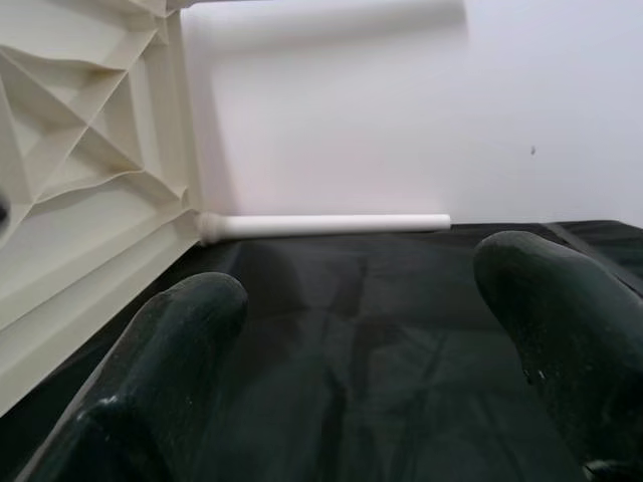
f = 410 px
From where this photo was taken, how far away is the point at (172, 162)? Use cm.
51.4cm
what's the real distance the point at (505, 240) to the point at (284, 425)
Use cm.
18.2cm
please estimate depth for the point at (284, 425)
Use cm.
22.6cm
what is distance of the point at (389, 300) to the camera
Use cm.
37.8cm
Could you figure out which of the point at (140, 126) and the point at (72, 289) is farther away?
the point at (140, 126)
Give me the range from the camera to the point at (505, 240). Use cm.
9.1cm
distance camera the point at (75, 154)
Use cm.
32.0cm
